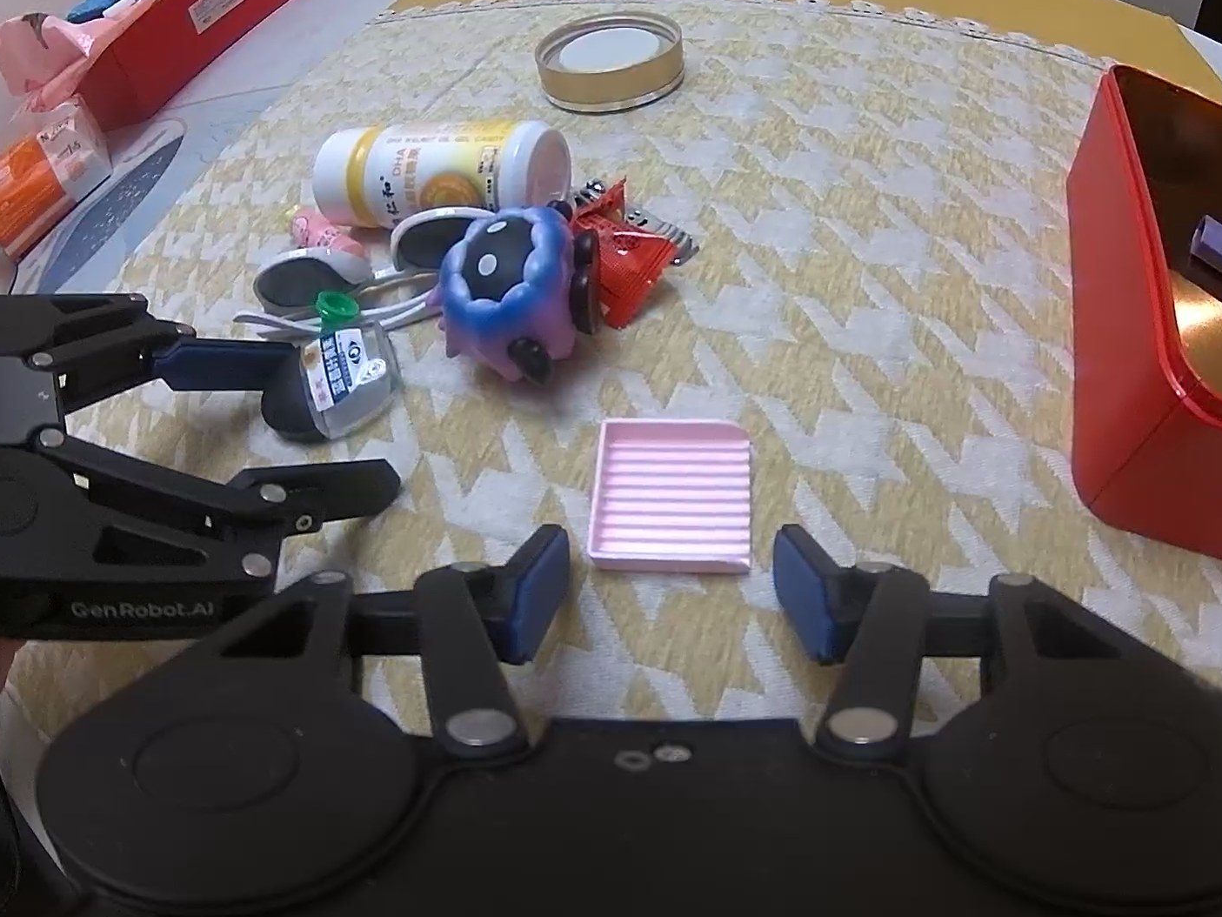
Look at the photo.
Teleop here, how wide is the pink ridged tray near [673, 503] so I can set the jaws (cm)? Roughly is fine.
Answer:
4 cm.
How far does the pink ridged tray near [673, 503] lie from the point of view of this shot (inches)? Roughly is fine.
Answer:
7 in.
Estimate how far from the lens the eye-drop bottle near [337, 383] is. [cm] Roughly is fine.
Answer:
20 cm.
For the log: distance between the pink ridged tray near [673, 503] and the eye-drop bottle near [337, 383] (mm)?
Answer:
118 mm.
